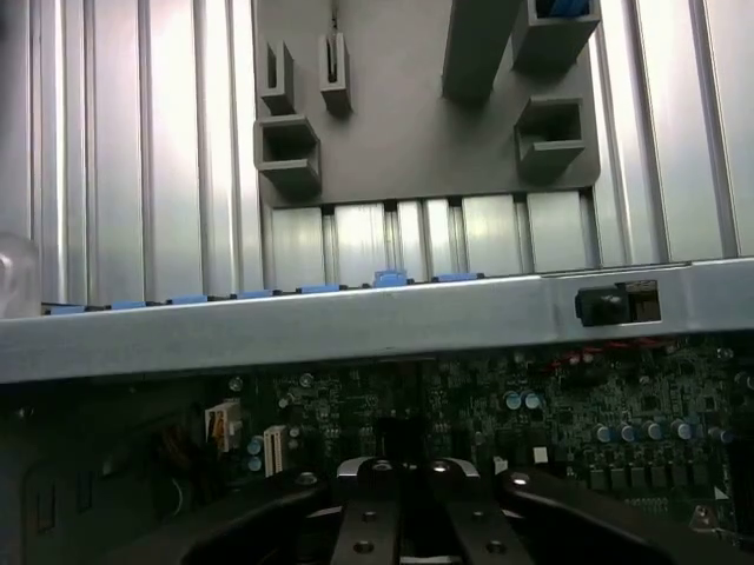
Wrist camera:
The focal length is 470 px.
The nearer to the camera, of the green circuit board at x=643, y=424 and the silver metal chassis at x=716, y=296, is the silver metal chassis.
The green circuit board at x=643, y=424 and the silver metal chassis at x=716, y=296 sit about 16.7cm from each other.
